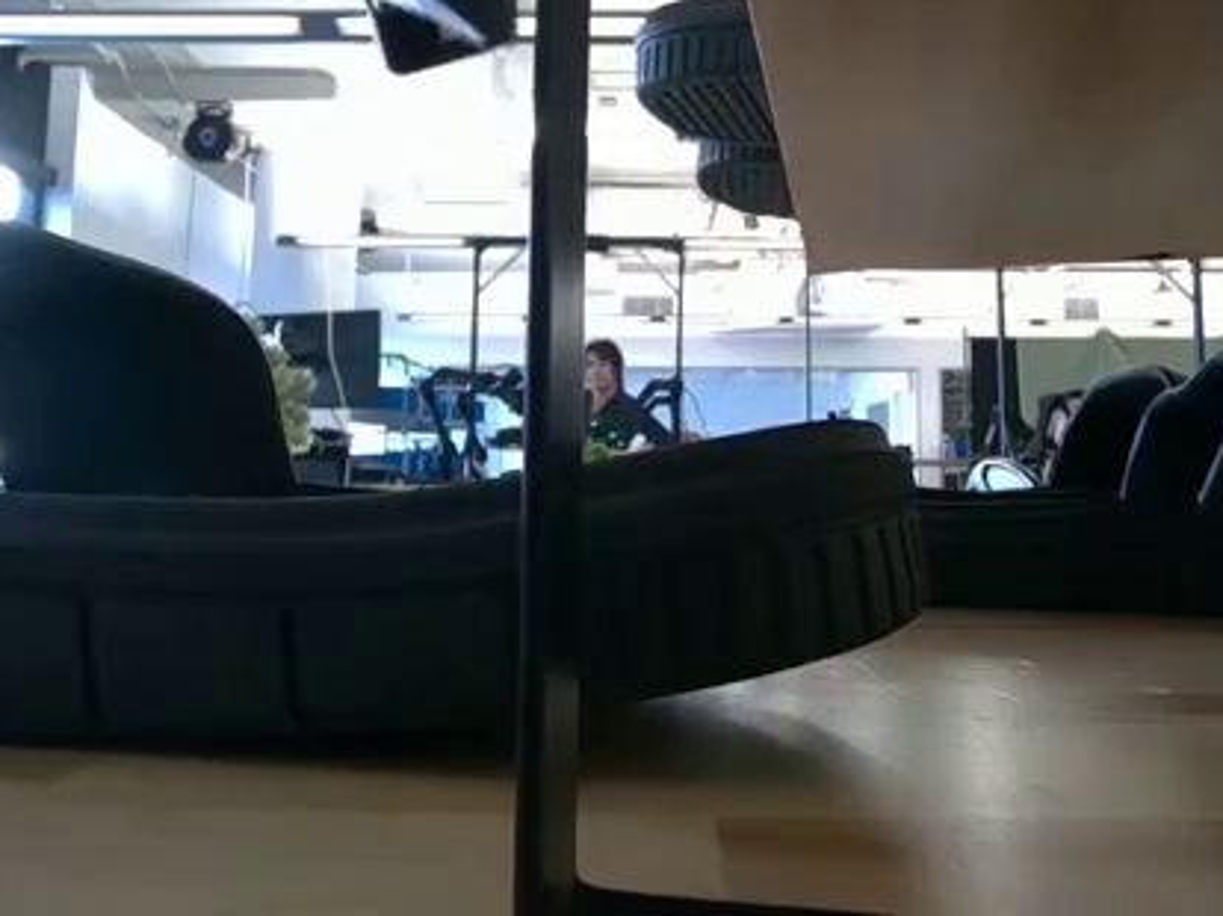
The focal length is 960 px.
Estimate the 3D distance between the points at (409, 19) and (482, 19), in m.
0.11
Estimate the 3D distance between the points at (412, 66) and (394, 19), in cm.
2.0
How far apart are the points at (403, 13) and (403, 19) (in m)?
0.003
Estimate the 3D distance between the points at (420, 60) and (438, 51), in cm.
0.9
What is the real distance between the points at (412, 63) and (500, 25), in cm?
10.5
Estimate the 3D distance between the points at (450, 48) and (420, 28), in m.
0.02
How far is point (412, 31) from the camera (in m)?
0.42
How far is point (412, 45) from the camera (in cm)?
42.1
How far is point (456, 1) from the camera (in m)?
0.33
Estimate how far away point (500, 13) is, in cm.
32.8
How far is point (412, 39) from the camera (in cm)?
42.2
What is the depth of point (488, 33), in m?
0.32
